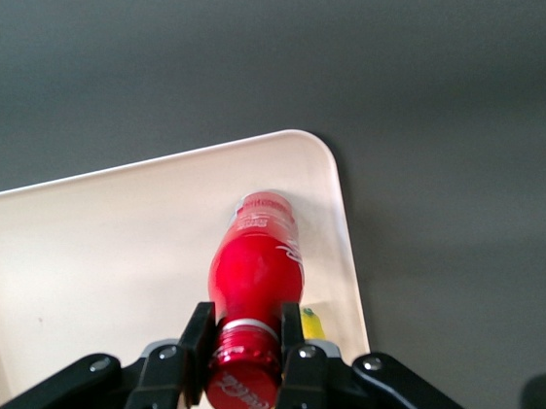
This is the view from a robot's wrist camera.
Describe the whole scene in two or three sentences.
A cream-coloured tray with rounded corners rests on a plain dark grey surface. A red bottle with white lettering is between the black jaws of a gripper at the bottom of the view. Part of a small yellow item can be seen just to the right of the bottle.

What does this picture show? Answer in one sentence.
A black gripper is at a red bottle over a pale tray, with a small yellow object partly hidden beside it.

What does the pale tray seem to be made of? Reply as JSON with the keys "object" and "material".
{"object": "tray", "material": "plastic"}

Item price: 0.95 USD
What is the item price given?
0.95 USD

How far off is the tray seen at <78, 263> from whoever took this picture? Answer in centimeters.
Looking through the camera, the tray seen at <78, 263> is about 34.1 centimeters away.

